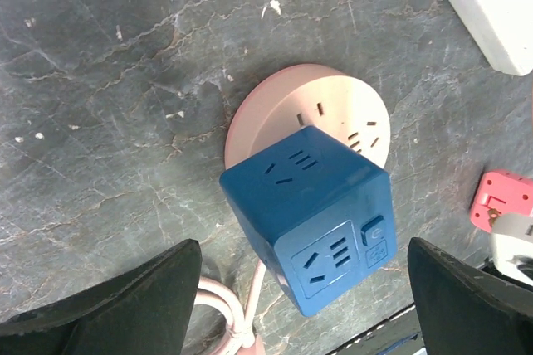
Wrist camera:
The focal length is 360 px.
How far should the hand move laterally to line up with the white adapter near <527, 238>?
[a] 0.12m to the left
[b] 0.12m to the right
b

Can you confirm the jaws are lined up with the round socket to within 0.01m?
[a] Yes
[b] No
b

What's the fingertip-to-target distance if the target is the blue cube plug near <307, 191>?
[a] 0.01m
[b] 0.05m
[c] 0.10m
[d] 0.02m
d

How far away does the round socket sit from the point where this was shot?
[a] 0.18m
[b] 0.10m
a

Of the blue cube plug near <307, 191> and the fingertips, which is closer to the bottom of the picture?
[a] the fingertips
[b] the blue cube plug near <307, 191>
a

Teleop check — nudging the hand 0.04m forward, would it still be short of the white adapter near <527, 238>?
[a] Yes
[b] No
b

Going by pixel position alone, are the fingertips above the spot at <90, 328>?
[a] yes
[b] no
a

